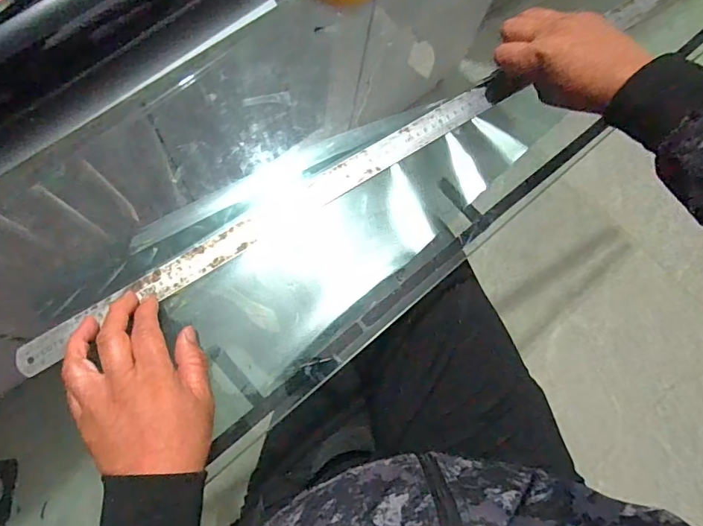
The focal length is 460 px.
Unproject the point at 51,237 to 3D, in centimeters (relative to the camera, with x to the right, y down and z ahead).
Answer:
(-28.9, -2.5, 41.4)

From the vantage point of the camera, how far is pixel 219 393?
40.7 cm

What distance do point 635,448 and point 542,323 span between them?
33.7 cm

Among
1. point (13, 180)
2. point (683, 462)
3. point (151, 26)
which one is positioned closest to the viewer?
point (13, 180)

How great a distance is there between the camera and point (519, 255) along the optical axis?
4.168 feet

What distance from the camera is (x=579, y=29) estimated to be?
425 millimetres

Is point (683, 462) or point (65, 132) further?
point (683, 462)

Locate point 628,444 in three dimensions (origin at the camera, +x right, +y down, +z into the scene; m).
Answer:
(0.645, 0.425, 1.182)

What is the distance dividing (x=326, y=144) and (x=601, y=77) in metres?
0.254

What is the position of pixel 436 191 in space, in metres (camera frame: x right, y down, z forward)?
(0.086, -0.075, 0.483)

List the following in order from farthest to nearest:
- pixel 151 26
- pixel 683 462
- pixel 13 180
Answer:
pixel 683 462 > pixel 151 26 > pixel 13 180

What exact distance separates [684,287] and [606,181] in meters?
0.330

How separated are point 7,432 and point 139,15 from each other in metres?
1.045

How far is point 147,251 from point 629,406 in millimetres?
1217

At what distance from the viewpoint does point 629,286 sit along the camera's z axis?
4.162 ft

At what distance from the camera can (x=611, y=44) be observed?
1.371 ft

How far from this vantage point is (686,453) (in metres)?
1.185

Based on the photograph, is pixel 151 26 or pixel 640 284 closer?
pixel 151 26

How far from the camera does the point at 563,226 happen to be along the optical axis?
1257mm

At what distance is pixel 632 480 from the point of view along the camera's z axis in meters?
1.164

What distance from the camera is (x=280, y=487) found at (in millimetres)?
488

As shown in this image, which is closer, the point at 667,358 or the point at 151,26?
the point at 151,26

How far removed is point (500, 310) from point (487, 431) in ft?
2.735
